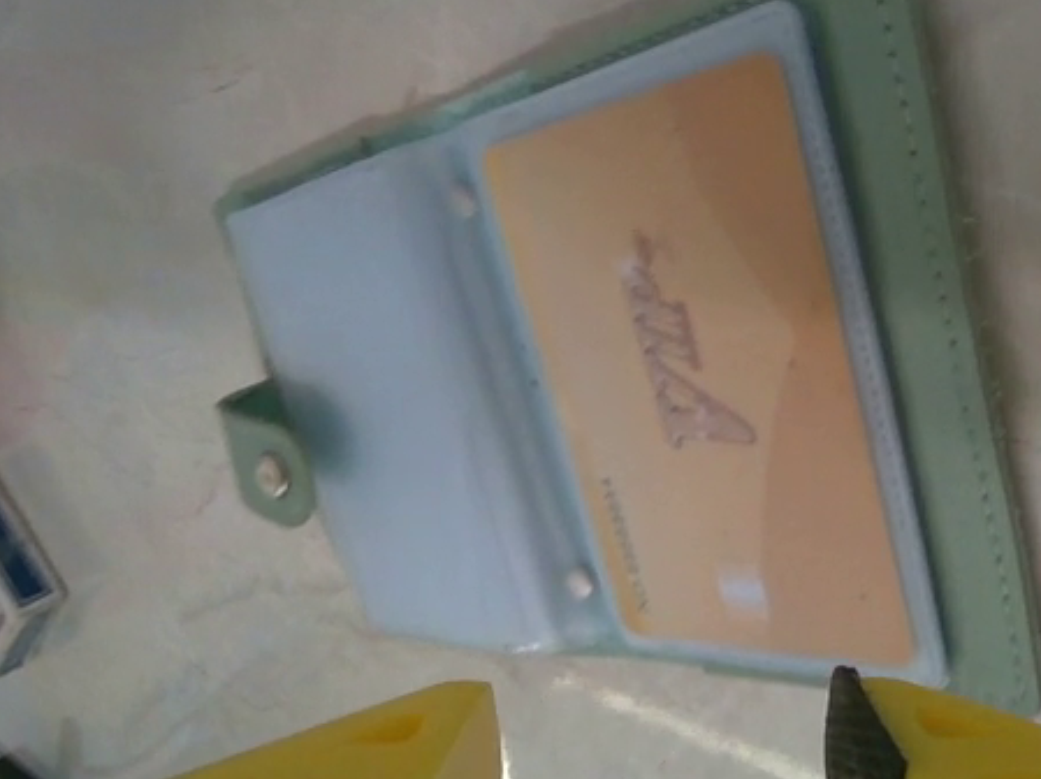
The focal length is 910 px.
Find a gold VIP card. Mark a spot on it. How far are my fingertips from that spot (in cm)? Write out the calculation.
Where the fingertips would meet: at (666, 726), depth ≈ 9.3 cm
Gold VIP card: at (654, 212), depth ≈ 12.9 cm
Forward = object depth - fingertip depth = 12.9 - 9.3 = 3.6 cm
Right of the fingertips ≈ -0.1 cm
Down from the fingertips ≈ -5.9 cm
Distance = sqrt(forward^2 + right^2 + down^2) = sqrt(3.6^2 + (-0.1)^2 + (-5.9)^2) = 6.9 cm
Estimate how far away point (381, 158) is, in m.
0.164
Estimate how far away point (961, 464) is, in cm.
12.2
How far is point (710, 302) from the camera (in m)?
0.128
